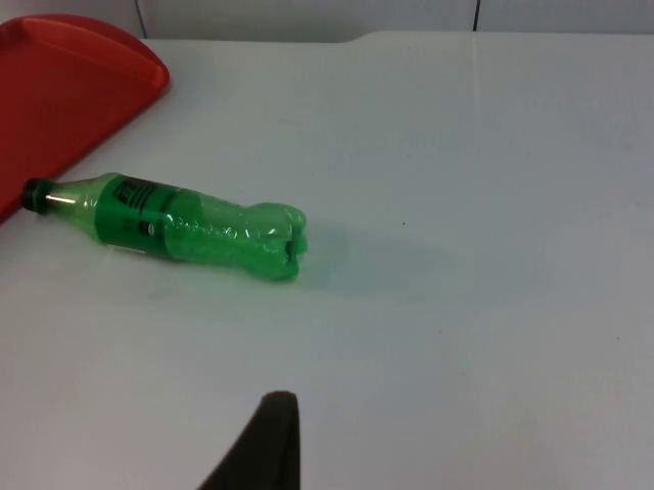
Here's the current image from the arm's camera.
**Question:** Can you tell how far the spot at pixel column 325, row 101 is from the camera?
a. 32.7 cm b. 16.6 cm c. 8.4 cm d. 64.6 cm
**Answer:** d

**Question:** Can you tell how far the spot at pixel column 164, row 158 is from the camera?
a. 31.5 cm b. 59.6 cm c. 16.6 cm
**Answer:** b

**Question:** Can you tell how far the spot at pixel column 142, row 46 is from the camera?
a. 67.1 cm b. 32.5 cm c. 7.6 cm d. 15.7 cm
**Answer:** a

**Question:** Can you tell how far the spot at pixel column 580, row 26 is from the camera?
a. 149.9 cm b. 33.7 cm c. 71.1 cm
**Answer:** c

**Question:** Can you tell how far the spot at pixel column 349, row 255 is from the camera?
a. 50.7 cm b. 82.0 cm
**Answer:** a

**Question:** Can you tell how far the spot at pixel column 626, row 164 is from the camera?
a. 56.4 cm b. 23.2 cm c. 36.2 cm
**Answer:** a

